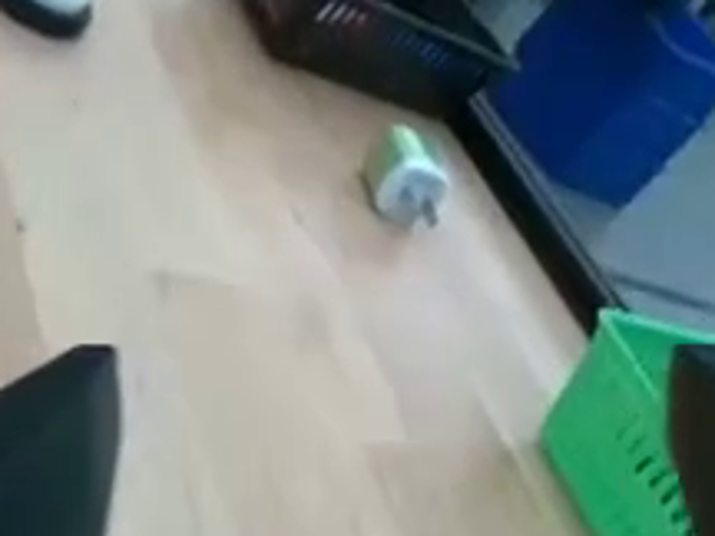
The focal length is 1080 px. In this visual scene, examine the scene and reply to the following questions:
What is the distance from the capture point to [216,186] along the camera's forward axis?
0.418 metres

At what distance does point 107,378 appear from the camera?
10.0cm

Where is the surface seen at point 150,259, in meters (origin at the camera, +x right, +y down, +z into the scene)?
(-0.070, -0.003, 0.358)

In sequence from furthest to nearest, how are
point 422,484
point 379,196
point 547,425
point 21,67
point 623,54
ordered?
point 623,54 → point 379,196 → point 547,425 → point 21,67 → point 422,484

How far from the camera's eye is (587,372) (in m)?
0.407

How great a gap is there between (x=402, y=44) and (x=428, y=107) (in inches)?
2.21

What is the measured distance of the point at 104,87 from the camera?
419 millimetres

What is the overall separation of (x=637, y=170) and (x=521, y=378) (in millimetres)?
3063

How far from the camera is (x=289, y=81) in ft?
1.745

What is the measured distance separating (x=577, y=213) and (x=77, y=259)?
10.048ft

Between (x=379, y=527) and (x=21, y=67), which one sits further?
(x=21, y=67)

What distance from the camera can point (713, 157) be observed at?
15.392ft

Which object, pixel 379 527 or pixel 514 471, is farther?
pixel 514 471

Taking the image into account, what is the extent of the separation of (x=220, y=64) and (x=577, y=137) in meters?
2.828

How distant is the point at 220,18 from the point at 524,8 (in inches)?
120.80

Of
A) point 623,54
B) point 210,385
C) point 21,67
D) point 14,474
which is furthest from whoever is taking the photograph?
point 623,54

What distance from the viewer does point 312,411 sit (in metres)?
0.354

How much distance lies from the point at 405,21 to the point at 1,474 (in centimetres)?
49.9

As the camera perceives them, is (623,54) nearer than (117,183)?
No

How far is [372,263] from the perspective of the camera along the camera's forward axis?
45.2cm

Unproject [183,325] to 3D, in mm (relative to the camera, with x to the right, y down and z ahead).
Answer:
(-56, 18, 343)

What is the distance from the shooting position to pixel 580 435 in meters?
0.407

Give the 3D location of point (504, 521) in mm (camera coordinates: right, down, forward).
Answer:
(50, 87, 379)
